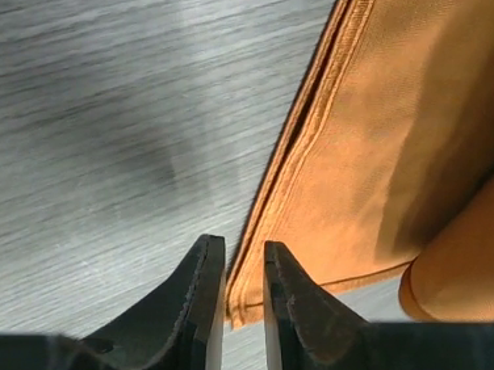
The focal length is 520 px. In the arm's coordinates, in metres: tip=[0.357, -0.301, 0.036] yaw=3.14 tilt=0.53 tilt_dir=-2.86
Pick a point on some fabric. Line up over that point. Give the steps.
Fabric: at (457, 45)
Spot straight below the gripper: (210, 202)
Offset right in the picture ≈ 0.085 m
Offset up in the picture ≈ 0.037 m
Picture right, in the arm's axes = (cos(yaw), sin(yaw)) = (cos(3.14), sin(3.14)) = (-1.000, 0.002)
Picture up, in the arm's axes = (-sin(yaw), cos(yaw)) = (-0.002, -1.000)
Move = offset right × picture right + offset up × picture up = 0.085 × (-1.000, 0.002) + 0.037 × (-0.002, -1.000) = (-0.085, -0.037) m
Goal = tip + move = (0.357, -0.301) + (-0.085, -0.037) = (0.272, -0.338) m
Length of the move = √((-0.085)² + (-0.037)²) = 0.093 m
Lined up already (within 0.02 m)? 0.093 ≥ 0.02, so no
